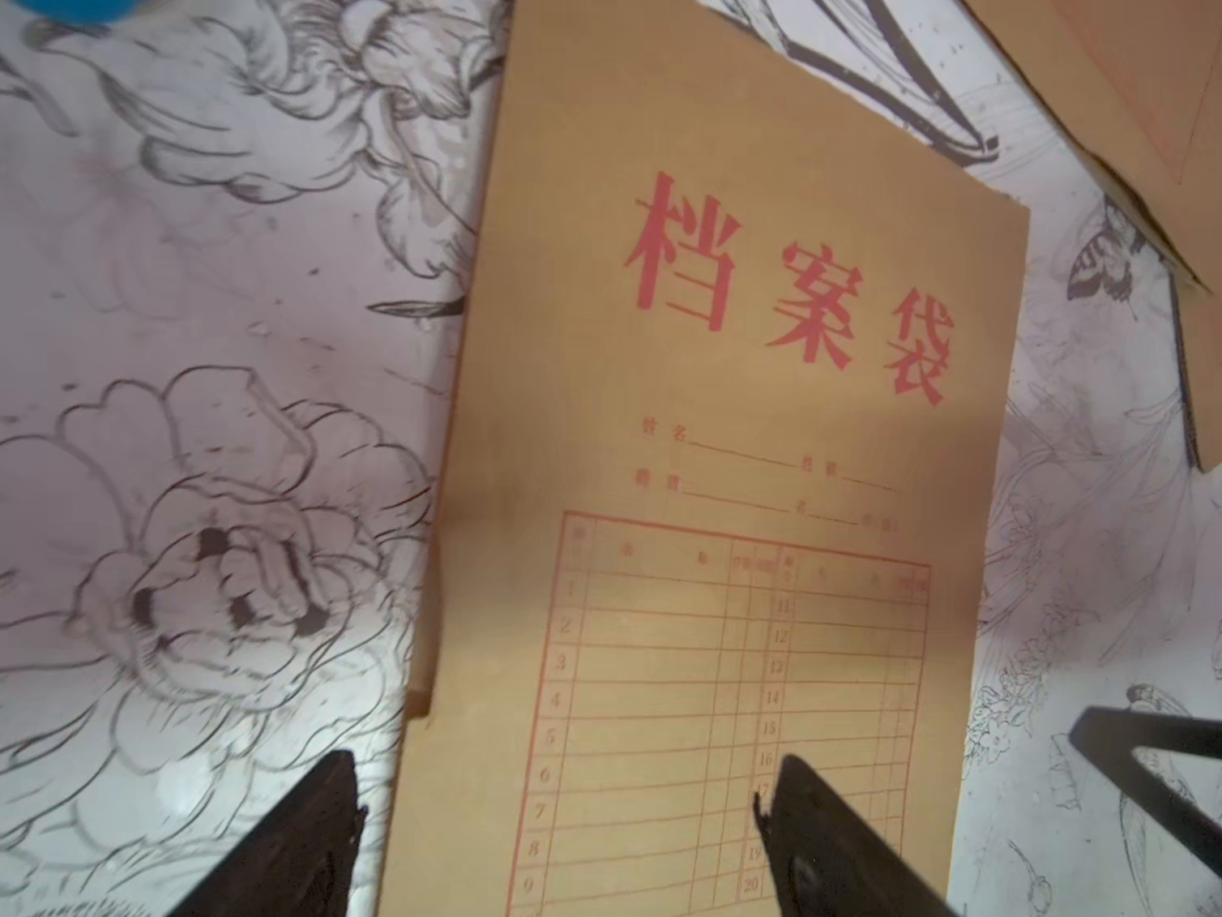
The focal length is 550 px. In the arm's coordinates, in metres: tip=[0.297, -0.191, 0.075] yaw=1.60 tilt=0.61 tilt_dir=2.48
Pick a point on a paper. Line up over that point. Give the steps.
Paper: at (745, 298)
Where the gripper would land: (473, 667)
Offset right in the image ≈ 0.092 m
Offset up in the image ≈ 0.106 m
Image right, in the arm's axes = (cos(yaw), sin(yaw)) = (cos(1.60), sin(1.60)) = (-0.029, 1.000)
Image up, in the arm's axes = (-sin(yaw), cos(yaw)) = (-1.000, -0.029)
Move = offset right × image right + offset up × image up = 0.092 × (-0.029, 1.000) + 0.106 × (-1.000, -0.029) = (-0.109, 0.089) m
Target = tip + move = (0.297, -0.191) + (-0.109, 0.089) = (0.188, -0.102) m
Length of the move = √((-0.109)² + 0.089²) = 0.141 m
Already lined up (within 0.02 m)? 0.141 ≥ 0.02, so no
